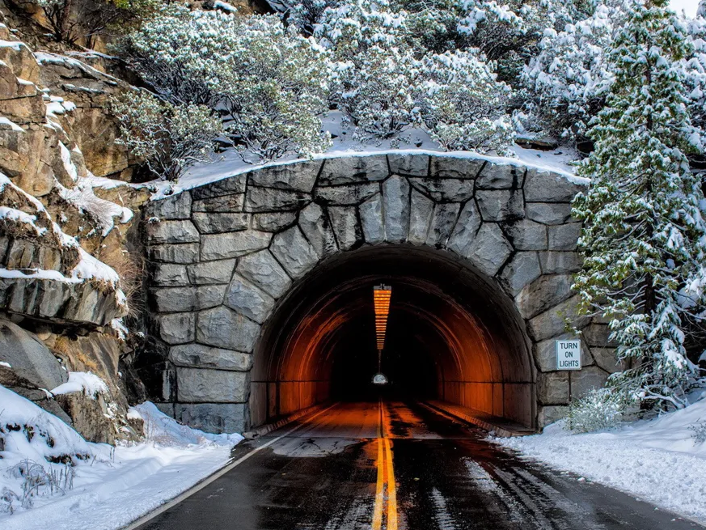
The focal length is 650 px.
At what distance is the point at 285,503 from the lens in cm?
835

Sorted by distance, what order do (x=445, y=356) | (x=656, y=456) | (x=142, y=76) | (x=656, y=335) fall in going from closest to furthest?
(x=656, y=456) < (x=656, y=335) < (x=142, y=76) < (x=445, y=356)

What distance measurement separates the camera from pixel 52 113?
15.9m

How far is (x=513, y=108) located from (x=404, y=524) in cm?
2228

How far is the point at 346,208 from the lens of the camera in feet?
56.0

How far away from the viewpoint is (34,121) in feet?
45.2

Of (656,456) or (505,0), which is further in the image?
(505,0)

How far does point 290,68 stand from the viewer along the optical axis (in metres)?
20.2

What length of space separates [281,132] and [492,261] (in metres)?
6.96

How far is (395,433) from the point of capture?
19.2m

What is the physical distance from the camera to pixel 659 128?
15026mm

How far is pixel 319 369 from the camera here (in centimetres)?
3926

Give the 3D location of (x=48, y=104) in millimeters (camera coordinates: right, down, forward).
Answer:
(-7434, -3903, 16098)

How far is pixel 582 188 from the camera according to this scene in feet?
55.0

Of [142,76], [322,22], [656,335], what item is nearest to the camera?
[656,335]

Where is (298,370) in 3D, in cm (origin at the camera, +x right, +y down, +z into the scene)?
(-250, 479, 2947)

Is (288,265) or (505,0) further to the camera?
(505,0)

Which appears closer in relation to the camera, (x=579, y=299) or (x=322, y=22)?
(x=579, y=299)

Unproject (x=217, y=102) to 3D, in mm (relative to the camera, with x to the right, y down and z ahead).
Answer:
(-4759, -5707, 23223)

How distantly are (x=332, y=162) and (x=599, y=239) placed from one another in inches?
270

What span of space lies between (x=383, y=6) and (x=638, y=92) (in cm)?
1520

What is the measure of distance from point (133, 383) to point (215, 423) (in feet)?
7.55

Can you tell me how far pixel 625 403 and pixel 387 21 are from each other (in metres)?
17.7
